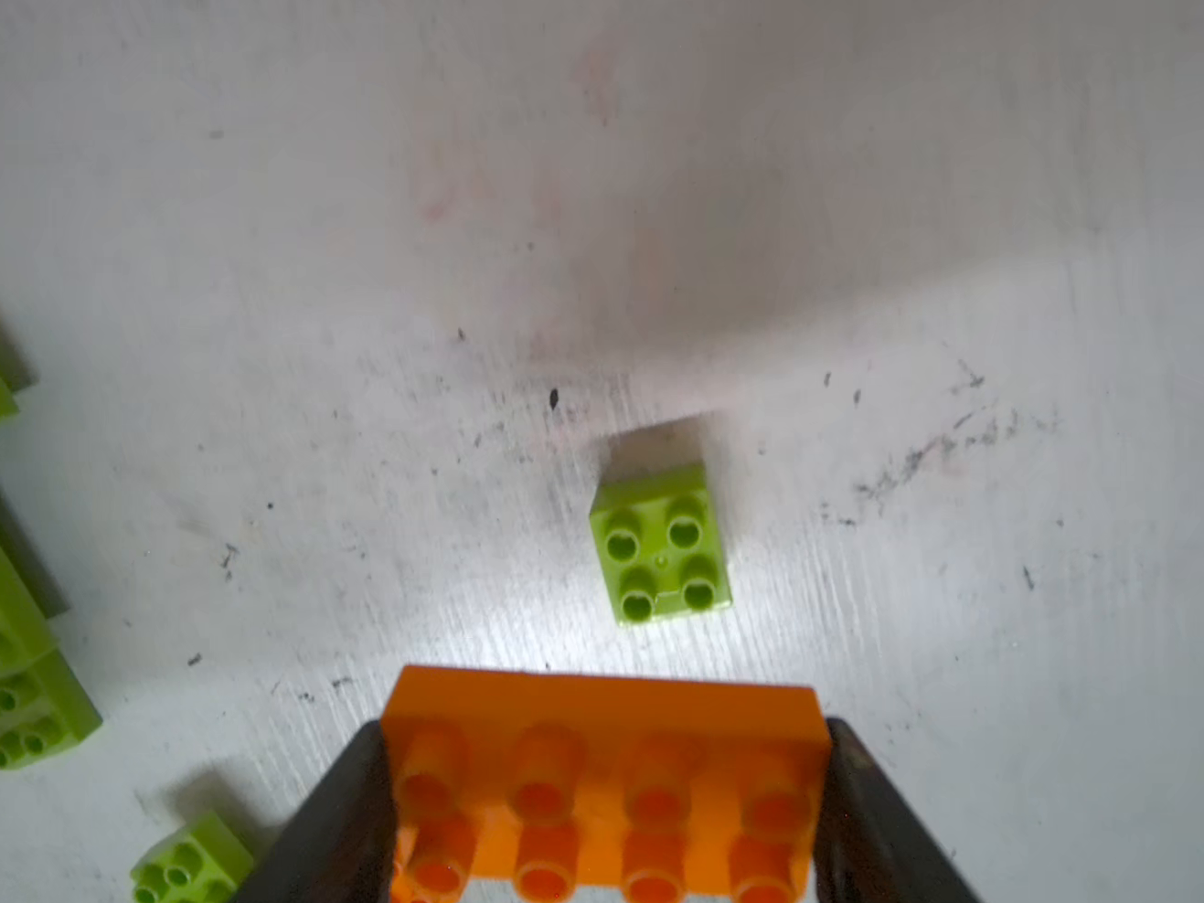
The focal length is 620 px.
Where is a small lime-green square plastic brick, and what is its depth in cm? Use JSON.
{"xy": [659, 547], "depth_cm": 15.9}
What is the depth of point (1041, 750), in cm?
19.0
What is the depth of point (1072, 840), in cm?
19.5
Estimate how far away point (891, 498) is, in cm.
17.7
